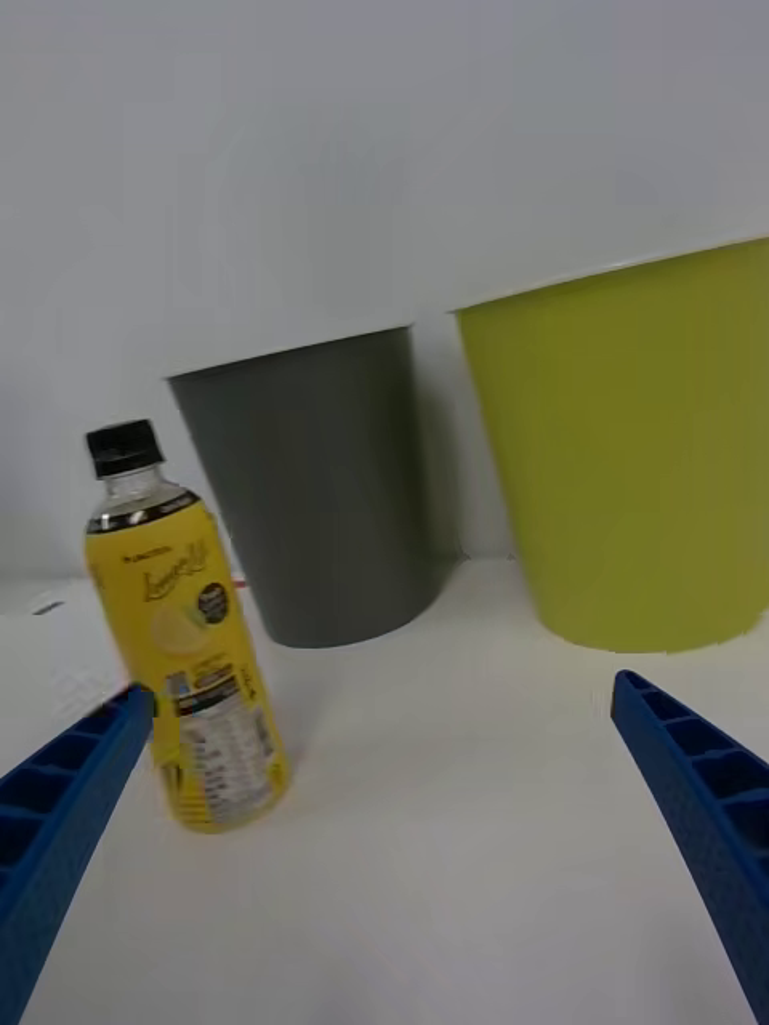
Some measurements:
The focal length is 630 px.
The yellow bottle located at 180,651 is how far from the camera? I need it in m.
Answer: 0.289 m from the camera.
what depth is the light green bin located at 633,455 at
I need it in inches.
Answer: Its depth is about 14.0 in.
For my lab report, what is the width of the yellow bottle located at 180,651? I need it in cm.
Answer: About 5.9 cm across.
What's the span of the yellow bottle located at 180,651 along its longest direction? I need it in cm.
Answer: I'd put the yellow bottle located at 180,651 at 20.6 cm.
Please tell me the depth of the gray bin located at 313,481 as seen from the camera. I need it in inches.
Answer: Estimated at 17.7 in.
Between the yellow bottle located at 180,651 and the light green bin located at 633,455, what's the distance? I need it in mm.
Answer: It's about 263 mm.
